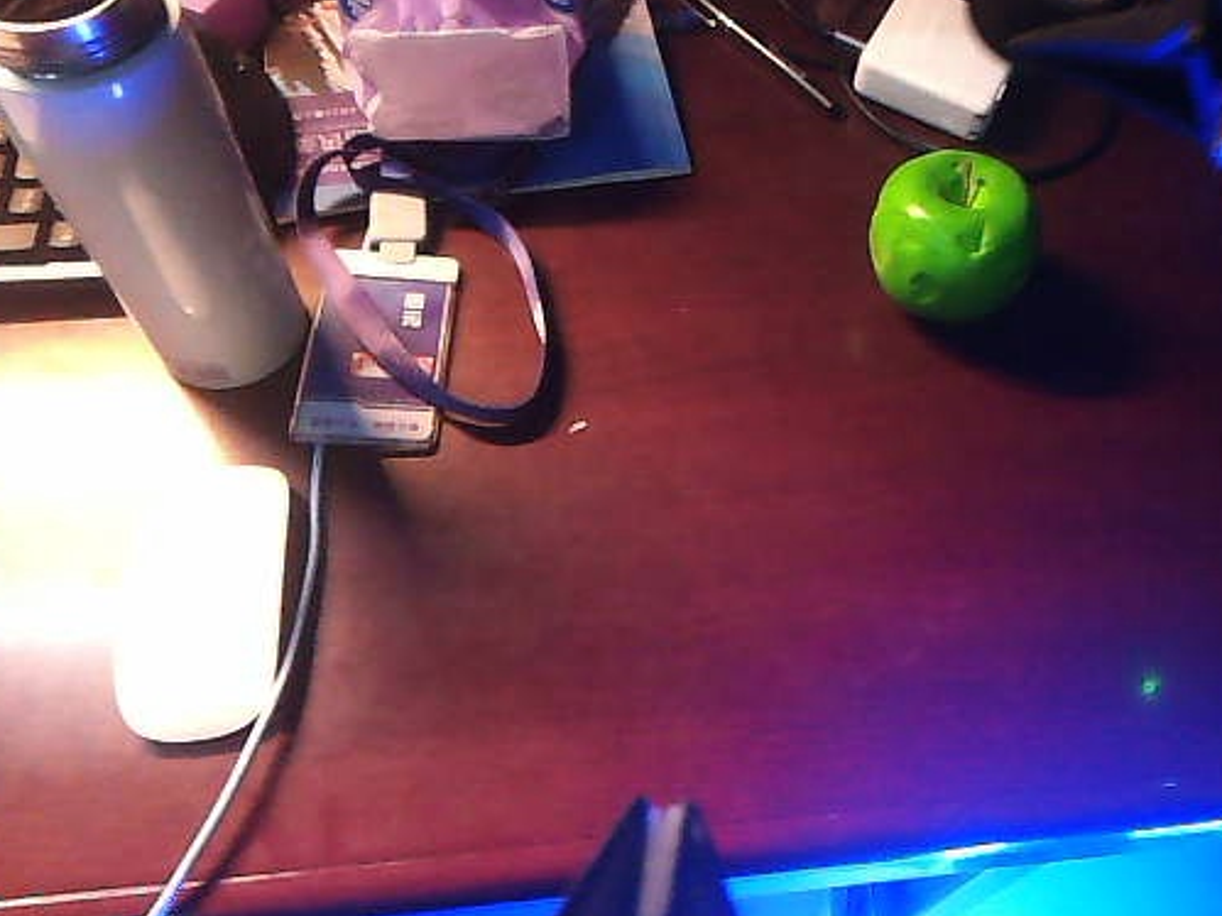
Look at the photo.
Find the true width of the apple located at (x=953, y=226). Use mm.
77

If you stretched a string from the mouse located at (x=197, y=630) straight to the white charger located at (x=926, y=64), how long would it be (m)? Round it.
0.45

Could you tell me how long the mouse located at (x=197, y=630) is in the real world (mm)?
110

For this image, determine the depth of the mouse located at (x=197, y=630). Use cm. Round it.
43

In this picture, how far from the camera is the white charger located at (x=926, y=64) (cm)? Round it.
62

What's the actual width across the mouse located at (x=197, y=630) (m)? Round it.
0.06

